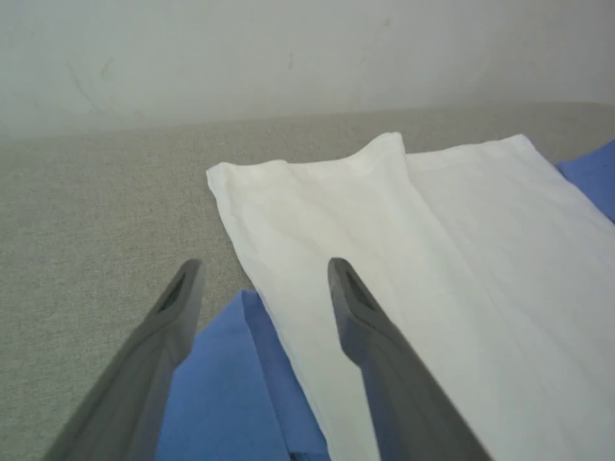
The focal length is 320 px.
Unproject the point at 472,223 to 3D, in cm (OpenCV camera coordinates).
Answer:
(15.0, -0.7, 30.1)

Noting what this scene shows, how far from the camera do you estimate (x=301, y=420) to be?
6.60 inches

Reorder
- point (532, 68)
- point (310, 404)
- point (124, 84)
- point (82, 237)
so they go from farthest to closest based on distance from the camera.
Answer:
point (532, 68) → point (124, 84) → point (82, 237) → point (310, 404)

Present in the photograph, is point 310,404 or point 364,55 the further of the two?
point 364,55

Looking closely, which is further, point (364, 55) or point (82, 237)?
point (364, 55)

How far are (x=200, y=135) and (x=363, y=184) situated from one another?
181mm

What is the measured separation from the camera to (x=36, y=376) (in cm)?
15.7

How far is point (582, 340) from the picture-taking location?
237 mm

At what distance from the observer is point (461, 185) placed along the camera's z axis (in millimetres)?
340

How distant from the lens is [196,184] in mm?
281

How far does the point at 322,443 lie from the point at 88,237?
211mm

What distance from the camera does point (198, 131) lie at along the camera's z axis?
333mm

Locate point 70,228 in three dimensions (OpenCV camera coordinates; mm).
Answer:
(-185, -1, 226)

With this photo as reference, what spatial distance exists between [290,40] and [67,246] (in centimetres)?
33.7

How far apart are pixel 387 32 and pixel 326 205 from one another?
279 millimetres

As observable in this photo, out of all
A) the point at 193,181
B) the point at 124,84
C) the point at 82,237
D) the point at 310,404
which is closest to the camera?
the point at 310,404

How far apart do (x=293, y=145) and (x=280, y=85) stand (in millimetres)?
136

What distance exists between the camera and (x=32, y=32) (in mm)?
293

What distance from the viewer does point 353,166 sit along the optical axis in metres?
0.33

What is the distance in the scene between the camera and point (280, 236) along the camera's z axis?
250 millimetres

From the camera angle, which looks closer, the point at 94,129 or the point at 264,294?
the point at 264,294

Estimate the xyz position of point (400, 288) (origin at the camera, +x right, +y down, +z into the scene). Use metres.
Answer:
(0.066, 0.042, 0.235)

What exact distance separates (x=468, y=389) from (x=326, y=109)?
15.77 inches
